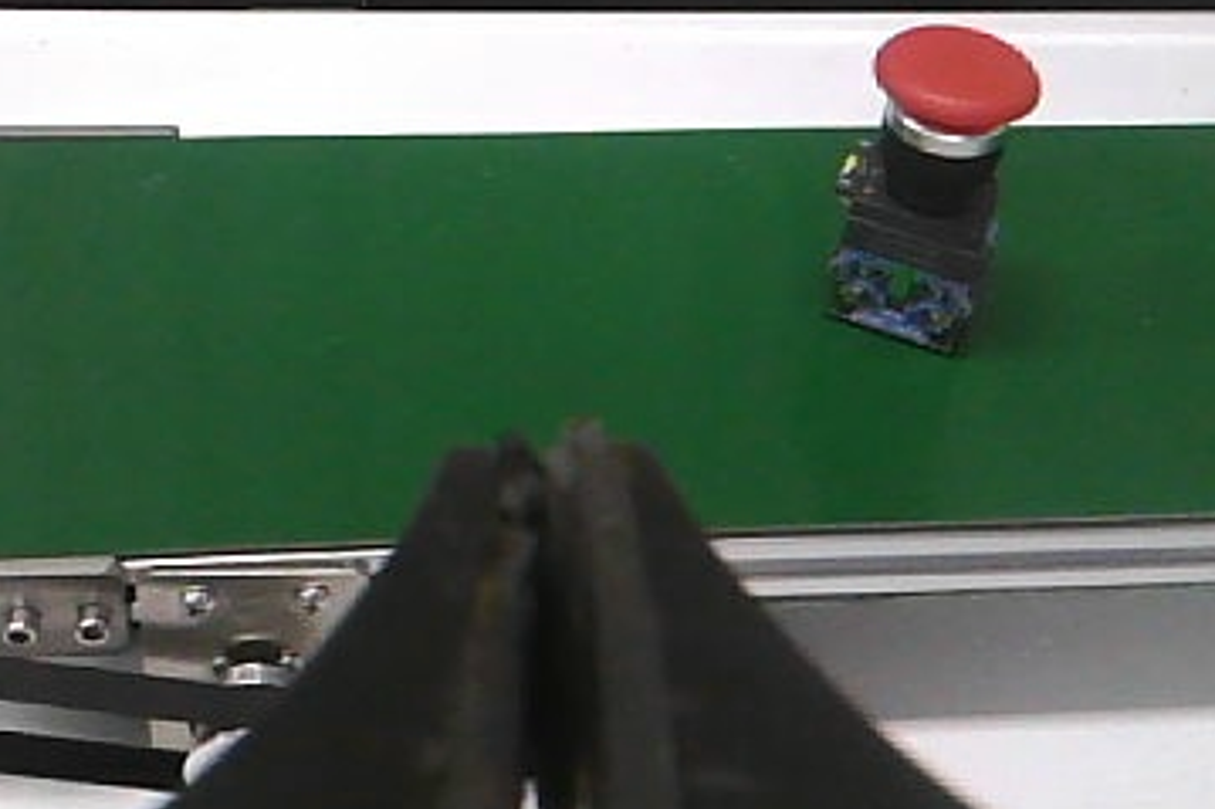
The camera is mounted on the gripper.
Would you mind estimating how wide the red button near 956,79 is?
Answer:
The width across the red button near 956,79 works out to 3.8 cm.
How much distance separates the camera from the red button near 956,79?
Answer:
The depth of the red button near 956,79 is 39.0 cm.
